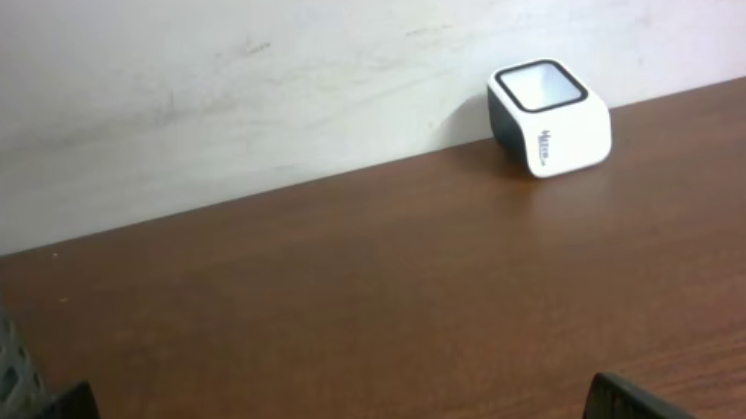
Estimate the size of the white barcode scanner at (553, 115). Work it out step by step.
Real size ≈ 11.6 cm
Endpoints: (494, 130), (603, 103)
Size in pixels = sqrt((603 - 494)^2 + (130 - 103)^2) = 112 px
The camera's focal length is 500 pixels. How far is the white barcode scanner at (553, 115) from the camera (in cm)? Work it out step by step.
Depth = focal length * real size / size in pixels = 500 * 11.6 / 112 = 51.8 cm
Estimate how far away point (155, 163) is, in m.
0.611
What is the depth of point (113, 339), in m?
0.431
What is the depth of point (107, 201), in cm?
63.0
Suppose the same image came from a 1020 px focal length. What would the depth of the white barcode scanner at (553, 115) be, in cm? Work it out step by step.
Depth = focal length * real size / size in pixels = 1020 * 11.6 / 112 = 105.6 cm
